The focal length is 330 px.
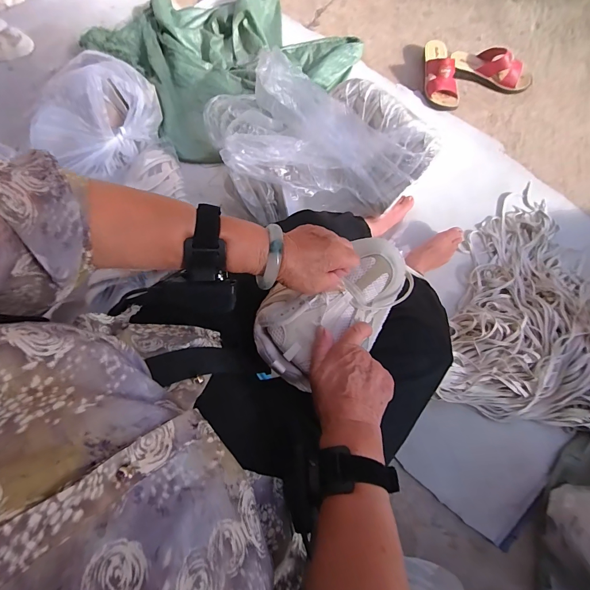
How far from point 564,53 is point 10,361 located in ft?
5.016

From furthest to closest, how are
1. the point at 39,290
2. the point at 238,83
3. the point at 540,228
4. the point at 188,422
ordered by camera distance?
the point at 238,83
the point at 540,228
the point at 39,290
the point at 188,422

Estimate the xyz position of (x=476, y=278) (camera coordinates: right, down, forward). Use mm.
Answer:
(451, -41, 830)

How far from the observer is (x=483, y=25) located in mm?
1068

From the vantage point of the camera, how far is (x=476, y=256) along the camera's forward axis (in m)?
0.849

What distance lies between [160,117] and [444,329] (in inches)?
36.39

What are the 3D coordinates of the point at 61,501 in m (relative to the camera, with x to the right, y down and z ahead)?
(-0.110, 0.097, 0.157)

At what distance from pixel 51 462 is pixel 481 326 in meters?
0.785

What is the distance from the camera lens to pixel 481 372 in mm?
725

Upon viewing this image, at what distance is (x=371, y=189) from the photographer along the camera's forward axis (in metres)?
0.756

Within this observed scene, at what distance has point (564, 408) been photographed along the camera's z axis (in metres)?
0.735

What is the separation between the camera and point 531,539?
699 mm

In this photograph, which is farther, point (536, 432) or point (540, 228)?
point (540, 228)

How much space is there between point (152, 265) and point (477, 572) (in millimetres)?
918

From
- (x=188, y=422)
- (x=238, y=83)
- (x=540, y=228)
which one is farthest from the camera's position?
(x=238, y=83)

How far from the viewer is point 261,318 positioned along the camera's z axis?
0.396 m

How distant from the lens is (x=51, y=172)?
0.238m

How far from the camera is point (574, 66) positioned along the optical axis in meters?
1.026

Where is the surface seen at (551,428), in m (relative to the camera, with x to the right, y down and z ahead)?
(0.576, 0.298, 0.749)

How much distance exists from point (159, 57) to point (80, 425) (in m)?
1.151

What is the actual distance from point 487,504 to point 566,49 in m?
1.336

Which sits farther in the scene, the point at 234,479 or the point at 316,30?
the point at 316,30

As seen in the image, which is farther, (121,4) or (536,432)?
(121,4)
